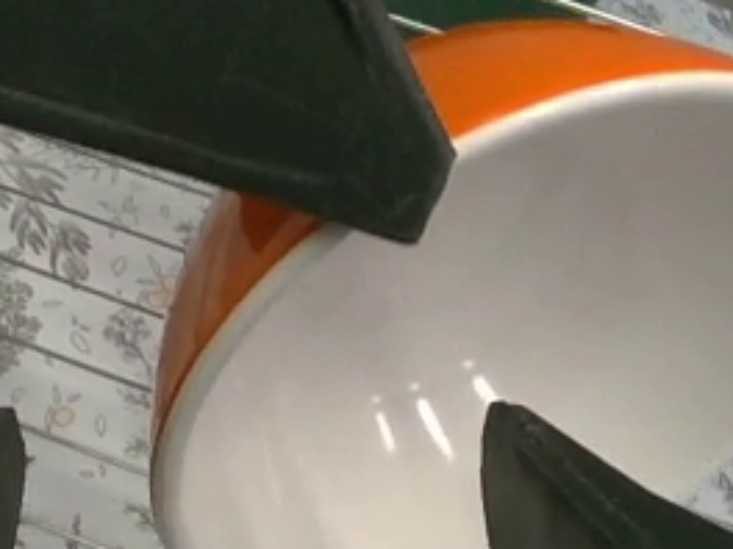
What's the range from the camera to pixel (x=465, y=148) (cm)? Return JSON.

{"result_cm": 12.4}

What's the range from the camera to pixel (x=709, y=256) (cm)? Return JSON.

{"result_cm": 18.4}

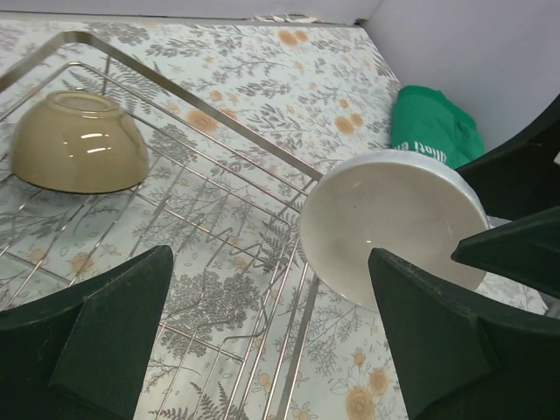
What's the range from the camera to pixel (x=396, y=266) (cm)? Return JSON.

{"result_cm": 11.8}

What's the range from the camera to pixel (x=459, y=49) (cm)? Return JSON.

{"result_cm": 68.3}

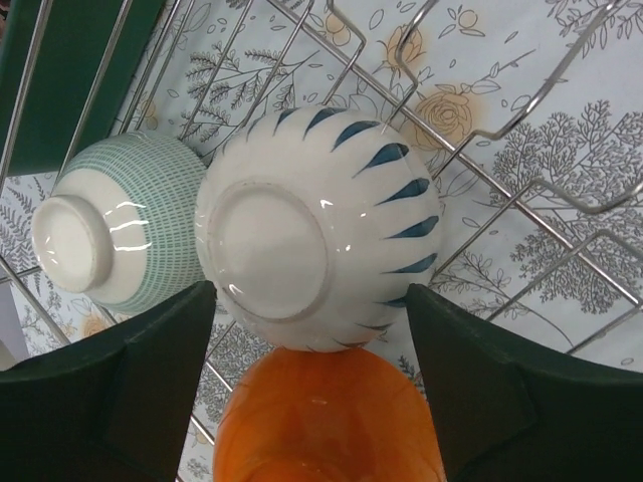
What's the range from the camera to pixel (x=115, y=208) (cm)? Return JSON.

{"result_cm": 18.8}

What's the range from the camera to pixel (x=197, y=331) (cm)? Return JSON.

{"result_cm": 12.8}

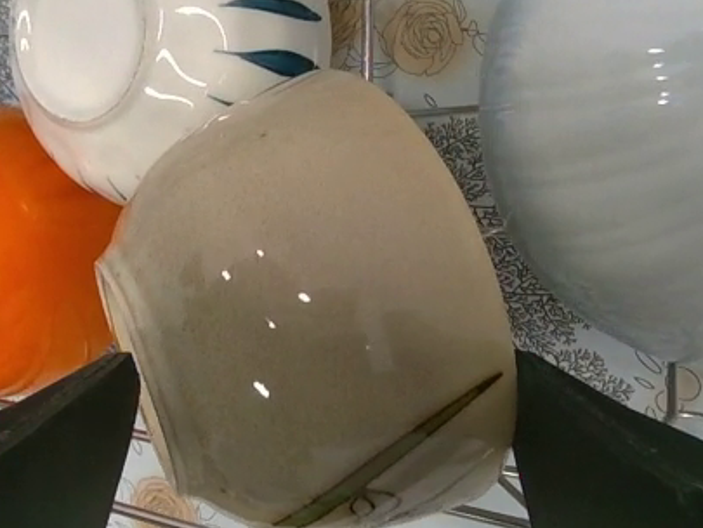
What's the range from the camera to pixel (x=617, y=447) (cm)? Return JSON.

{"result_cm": 9.3}

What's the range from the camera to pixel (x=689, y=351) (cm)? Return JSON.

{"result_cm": 12.9}

